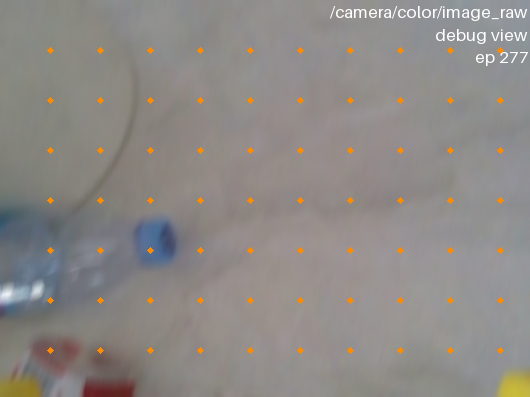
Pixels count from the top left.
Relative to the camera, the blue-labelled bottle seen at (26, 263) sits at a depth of 12.1 in.
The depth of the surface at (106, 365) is 12.3 in.
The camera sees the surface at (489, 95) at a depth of 12.1 in.
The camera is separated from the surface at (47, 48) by 11.7 in.
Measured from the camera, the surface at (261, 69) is 14.6 in away.
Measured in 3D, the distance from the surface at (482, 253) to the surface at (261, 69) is 8.4 in.
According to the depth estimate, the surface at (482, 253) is 10.9 in from the camera.
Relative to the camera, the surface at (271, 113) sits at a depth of 14.0 in.
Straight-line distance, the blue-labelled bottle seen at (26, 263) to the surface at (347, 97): 10.0 in.
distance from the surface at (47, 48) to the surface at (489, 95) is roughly 11.4 in
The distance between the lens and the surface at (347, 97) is 13.4 in.
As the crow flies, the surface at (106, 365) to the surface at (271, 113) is 8.6 in.
